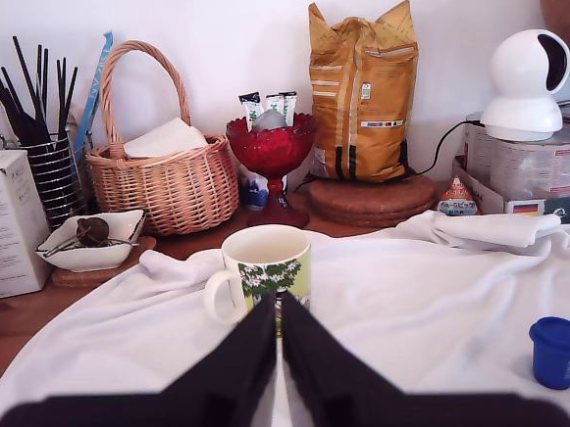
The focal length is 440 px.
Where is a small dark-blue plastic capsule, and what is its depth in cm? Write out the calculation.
Pixel: (551, 352)
Opposite edges: (549, 317), (549, 388)
Apparent size = 388 - 317 = 71 px
Real size: about 5.1 cm
Depth = focal length * real size / apparent size = 440 * 5.1 / 71 = 31.6 cm
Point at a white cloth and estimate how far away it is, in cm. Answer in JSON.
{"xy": [413, 293], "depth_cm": 46.1}
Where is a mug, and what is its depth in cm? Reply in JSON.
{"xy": [261, 271], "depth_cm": 35.2}
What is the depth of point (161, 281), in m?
0.516
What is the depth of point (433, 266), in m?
0.506
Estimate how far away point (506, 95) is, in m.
0.546
